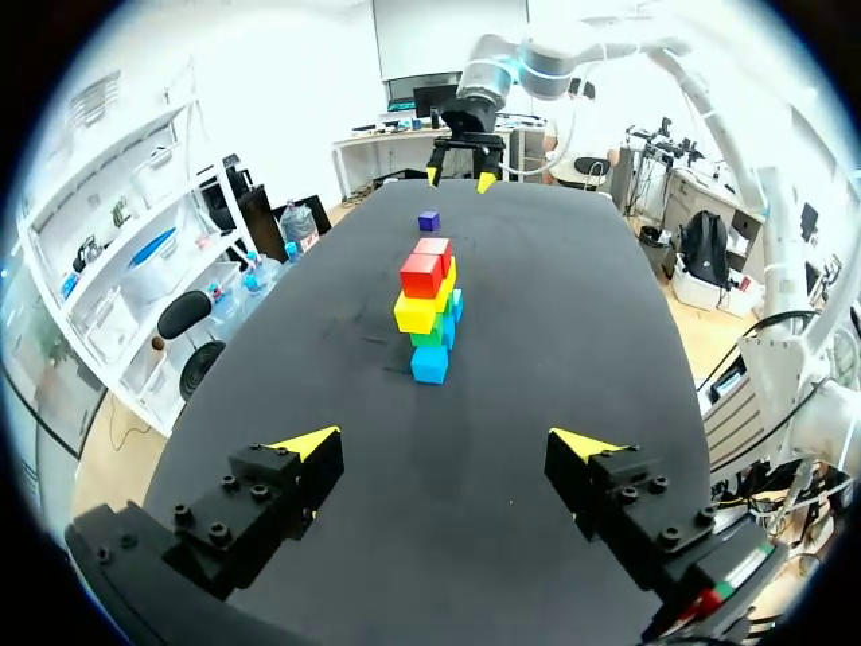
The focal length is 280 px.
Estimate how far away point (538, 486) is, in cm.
21.3
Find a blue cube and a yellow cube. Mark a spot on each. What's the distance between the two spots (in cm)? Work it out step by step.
Blue cube: at (428, 362), depth: about 28.2 cm
Yellow cube: at (413, 312), depth: about 25.1 cm
Offset across the image: about 4.9 cm
Depth offset = 28.2 - 25.1 = 3.1 cm
Total distance = sqrt(offset across the image^2 + depth offset^2) = sqrt(4.9^2 + 3.1^2) = 5.8 cm
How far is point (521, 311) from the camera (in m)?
0.365
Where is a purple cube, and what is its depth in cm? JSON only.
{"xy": [428, 221], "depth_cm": 51.8}
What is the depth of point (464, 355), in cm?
32.2
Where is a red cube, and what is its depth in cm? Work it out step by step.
Pixel: (423, 269)
Edges: (422, 255), (422, 298)
Apparent span = 298 - 255 = 43 px
True span: about 3.9 cm
Depth = focal length * true span / apparent span = 280 * 3.9 / 43 = 25.4 cm
